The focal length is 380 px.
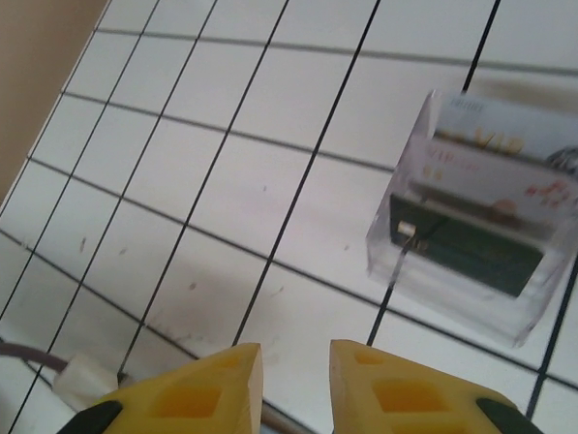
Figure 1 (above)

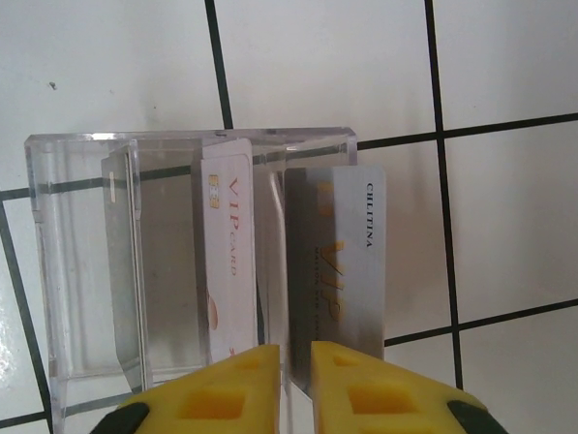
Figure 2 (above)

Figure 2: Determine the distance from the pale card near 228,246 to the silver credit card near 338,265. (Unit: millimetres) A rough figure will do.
37
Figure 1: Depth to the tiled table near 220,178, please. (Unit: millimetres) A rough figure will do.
366
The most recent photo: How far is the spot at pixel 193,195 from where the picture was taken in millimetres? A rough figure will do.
169
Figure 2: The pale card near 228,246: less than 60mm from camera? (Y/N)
N.
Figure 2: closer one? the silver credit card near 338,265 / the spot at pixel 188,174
silver credit card near 338,265
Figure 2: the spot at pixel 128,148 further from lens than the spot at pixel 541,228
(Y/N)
N.
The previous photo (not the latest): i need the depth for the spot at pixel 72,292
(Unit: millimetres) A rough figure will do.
403
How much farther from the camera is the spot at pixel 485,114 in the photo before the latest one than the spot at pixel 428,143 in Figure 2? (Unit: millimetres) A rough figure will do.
38
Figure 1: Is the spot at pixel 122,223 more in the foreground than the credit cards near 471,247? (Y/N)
N.
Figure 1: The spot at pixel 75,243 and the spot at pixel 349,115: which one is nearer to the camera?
spot at pixel 349,115
